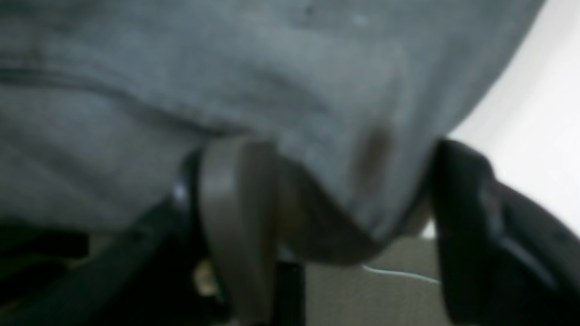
Q: How far is the point at <488, 111> from me, looking through this camera? Reply in plain English.
A: 9.9 centimetres from the camera.
Q: How far from the camera would you say the point at <541, 17> is? Reply in plain English.
A: About 9.7 centimetres.
Q: Which sits in front relative to the camera, the point at <394, 185> or the point at <24, 190>? Reply in plain English.
A: That's the point at <394, 185>.
Q: How far does the point at <394, 185> sit from the point at <569, 33>? Reply in plain English.
A: Approximately 5.6 centimetres.
Q: How far is the point at <569, 33> from me, looking through this camera? Reply in plain English.
A: I'd estimate 9.8 centimetres.
